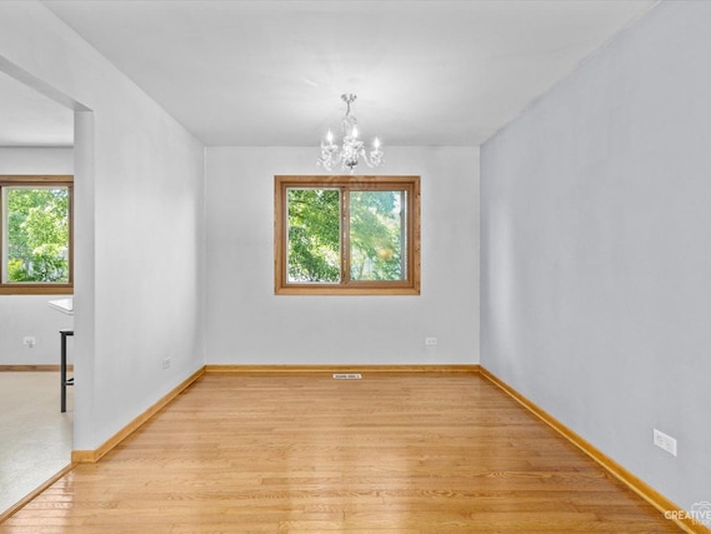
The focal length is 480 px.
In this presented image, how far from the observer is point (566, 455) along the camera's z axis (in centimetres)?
311

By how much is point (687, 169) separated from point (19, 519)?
12.0 feet

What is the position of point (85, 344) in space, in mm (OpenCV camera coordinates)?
(-1718, 493, 3034)

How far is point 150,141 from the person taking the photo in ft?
13.0

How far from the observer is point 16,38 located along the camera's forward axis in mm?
2319

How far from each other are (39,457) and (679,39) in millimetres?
4373

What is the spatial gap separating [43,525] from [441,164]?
483cm

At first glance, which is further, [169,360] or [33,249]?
[33,249]

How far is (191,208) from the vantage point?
511 cm

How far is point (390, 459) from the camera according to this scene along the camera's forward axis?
3048 millimetres

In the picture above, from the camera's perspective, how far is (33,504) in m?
2.50

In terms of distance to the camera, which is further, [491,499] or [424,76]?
[424,76]

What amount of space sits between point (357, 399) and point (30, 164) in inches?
189

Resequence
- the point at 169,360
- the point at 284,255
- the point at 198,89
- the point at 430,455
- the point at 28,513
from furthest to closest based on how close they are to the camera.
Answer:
1. the point at 284,255
2. the point at 169,360
3. the point at 198,89
4. the point at 430,455
5. the point at 28,513

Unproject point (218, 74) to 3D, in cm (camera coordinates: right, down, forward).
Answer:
(-99, -139, 344)

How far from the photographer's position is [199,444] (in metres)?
3.33

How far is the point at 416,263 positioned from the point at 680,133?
3.47m

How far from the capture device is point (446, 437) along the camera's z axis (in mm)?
3460

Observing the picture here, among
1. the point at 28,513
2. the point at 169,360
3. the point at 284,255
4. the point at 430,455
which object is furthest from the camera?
the point at 284,255

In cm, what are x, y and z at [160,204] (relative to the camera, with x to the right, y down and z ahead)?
(-173, -55, 422)

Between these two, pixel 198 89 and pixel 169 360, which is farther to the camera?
pixel 169 360

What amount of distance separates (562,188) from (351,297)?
9.10 feet

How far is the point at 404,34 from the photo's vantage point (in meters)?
2.84
